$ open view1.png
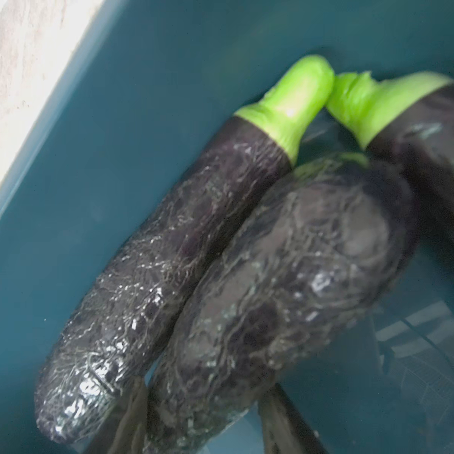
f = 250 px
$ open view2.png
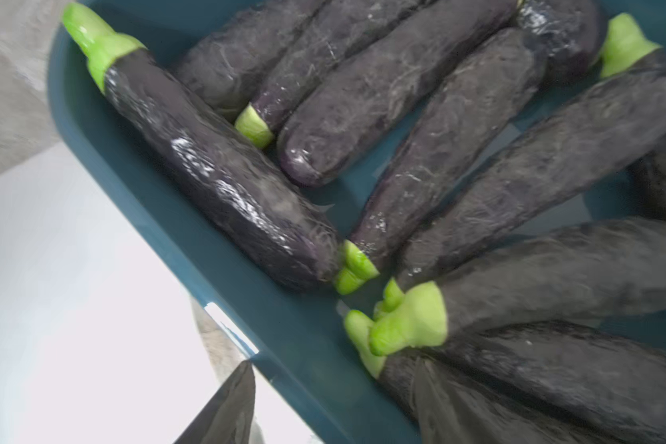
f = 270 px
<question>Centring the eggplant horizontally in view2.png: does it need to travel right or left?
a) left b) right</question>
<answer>b</answer>
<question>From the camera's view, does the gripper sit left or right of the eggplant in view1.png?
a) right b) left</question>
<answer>a</answer>
